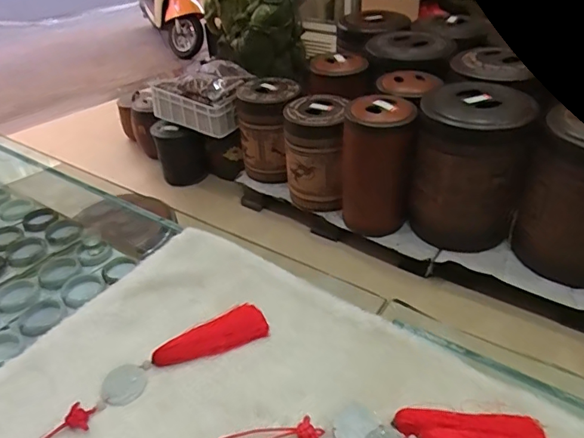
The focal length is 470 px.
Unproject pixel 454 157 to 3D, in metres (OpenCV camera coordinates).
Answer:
(0.550, -0.209, 1.598)

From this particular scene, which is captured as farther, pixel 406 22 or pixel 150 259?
pixel 406 22

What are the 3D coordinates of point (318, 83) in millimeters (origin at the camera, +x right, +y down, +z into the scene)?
(121, -614, 2146)

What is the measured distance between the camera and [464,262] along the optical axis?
176.5 centimetres

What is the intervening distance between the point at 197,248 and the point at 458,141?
45.81 inches

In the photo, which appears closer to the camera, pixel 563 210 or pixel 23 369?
pixel 23 369

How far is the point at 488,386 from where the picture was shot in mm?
507

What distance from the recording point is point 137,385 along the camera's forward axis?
53.4cm

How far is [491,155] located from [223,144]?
50.46 inches

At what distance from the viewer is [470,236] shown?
1.77 meters

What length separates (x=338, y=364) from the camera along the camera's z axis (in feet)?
1.77

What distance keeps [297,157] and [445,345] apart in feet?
4.83

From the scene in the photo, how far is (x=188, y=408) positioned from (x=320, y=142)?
58.66 inches

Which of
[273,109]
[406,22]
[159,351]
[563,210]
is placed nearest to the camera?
[159,351]

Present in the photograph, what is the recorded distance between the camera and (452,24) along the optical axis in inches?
91.58

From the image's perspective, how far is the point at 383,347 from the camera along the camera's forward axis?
21.82 inches

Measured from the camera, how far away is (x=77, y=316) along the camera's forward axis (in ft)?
2.03

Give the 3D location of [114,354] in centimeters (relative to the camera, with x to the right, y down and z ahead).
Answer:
(-21.3, 16.2, 56.7)

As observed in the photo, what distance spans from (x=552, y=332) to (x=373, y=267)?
2.238 feet

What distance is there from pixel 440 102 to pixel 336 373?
1339 mm

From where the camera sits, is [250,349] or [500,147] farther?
[500,147]

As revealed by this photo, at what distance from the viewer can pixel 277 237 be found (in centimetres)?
223.7

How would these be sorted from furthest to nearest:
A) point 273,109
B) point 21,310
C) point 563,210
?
point 273,109 → point 563,210 → point 21,310
